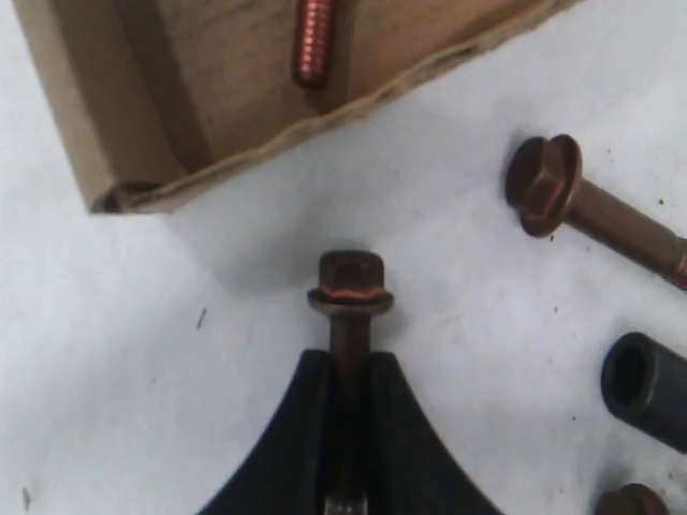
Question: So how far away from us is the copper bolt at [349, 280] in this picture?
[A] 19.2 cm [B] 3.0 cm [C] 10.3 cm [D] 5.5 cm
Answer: C

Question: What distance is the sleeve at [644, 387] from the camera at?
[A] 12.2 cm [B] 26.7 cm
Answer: A

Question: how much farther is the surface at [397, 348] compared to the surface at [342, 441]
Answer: 2.1 cm.

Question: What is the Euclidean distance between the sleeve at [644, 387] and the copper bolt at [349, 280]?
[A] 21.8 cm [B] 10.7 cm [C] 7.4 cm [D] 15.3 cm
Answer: C

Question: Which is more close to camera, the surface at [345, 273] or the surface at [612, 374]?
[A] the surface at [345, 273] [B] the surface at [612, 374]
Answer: A

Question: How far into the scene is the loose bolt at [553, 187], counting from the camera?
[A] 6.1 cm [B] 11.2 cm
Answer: B

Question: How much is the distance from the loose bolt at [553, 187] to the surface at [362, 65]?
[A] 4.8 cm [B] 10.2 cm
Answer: A

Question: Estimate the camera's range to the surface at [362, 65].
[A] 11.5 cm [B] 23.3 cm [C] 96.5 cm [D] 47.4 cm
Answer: A

